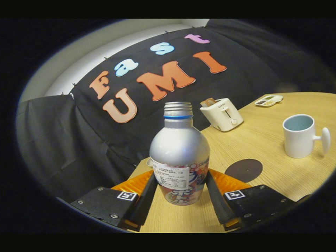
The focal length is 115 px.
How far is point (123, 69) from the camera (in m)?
0.735
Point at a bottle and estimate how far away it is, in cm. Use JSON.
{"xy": [179, 154], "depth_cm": 9.3}
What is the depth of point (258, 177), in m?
0.183
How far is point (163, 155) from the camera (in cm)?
9.6
